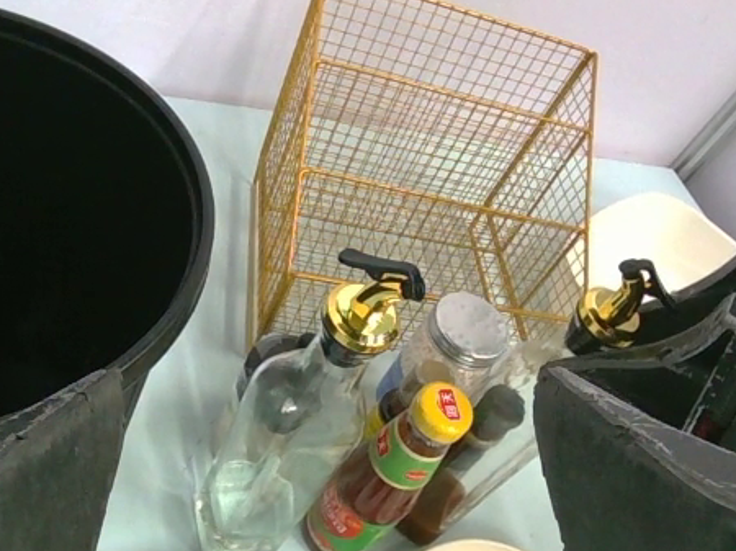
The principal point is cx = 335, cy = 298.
<question>in camera coordinates (x right, y up, z backward), what is the position of the bottle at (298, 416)? use cm.</question>
<answer>(-1.9, -5.9, -35.5)</answer>
<question>Where in 3D space is the gold pourer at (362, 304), relative to the camera? Use the camera axes x right, y up, z backward and give the answer in cm.</question>
<answer>(1.2, -0.3, -30.6)</answer>
